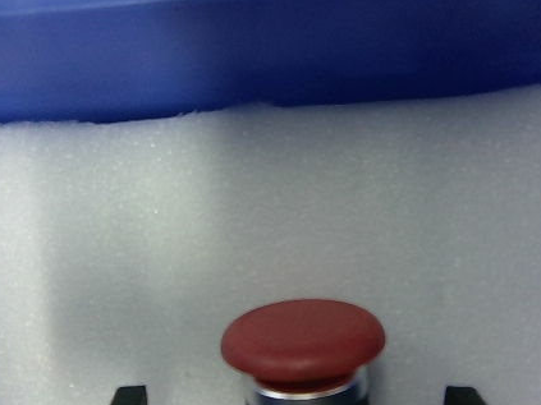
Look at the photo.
point (294,42) depth (from camera): 5.3 in.
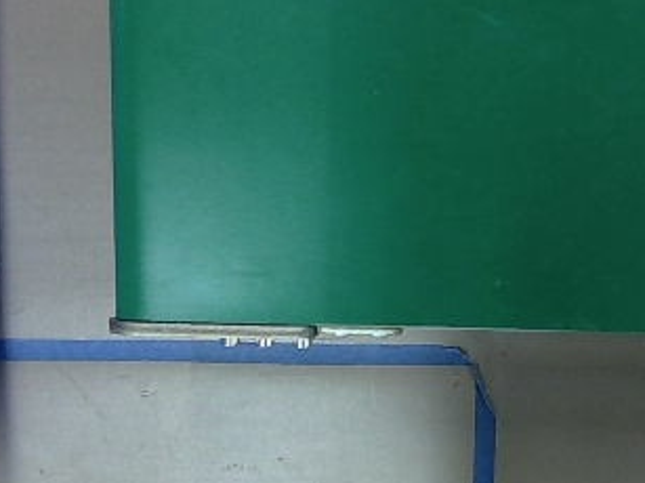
point (496,456) depth (from camera): 17.6 in.
